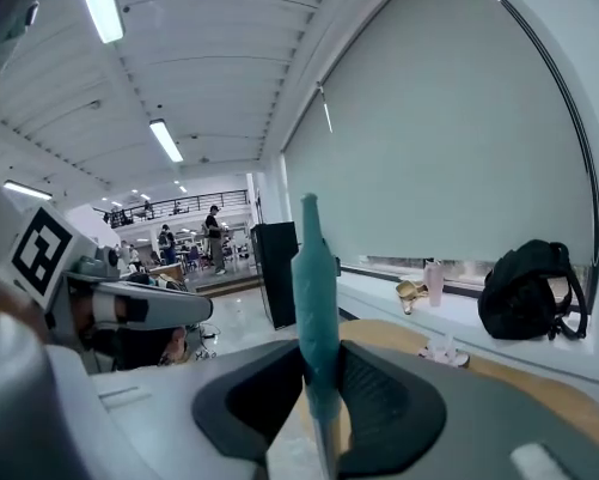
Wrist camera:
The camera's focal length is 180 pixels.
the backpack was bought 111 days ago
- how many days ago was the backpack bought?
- 111 days
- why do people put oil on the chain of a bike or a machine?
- oil cuts down friction and helps keep the chain from wearing out or rusting.
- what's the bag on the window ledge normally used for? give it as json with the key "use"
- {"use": "carrying belongings on your back"}
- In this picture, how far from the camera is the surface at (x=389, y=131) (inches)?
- about 41.6 in
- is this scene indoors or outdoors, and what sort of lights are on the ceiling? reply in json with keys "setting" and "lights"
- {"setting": "indoors", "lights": "long bright tube-style lights"}
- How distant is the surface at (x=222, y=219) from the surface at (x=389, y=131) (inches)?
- about 198.5 in
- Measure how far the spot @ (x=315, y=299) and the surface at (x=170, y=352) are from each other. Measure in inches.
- about 7.4 in
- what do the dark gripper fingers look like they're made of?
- black plastic or rubber
